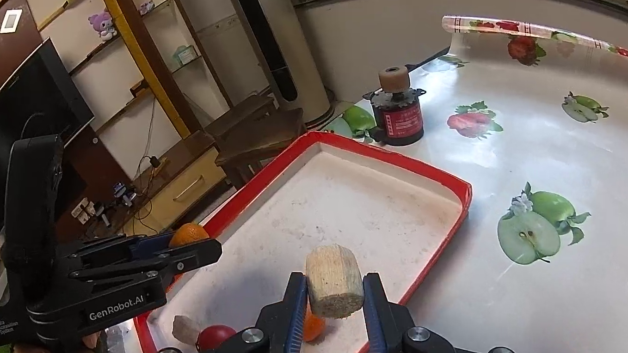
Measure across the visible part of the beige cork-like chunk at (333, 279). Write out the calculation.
Actual span ≈ 3.3 cm
Edges: (328, 245), (340, 318)
Span in the image = sqrt((340 - 328)^2 + (318 - 245)^2) = 74 px
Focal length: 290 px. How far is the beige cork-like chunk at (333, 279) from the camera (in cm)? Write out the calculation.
Distance = focal length * actual span / span in the image = 290 * 3.3 / 74 = 12.9 cm
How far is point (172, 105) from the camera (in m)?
1.635
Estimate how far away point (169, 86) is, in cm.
155.2
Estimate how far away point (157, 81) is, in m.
1.487
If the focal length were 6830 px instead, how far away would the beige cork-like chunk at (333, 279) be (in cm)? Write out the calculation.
Distance = focal length * actual span / span in the image = 6830 * 3.3 / 74 = 304.6 cm
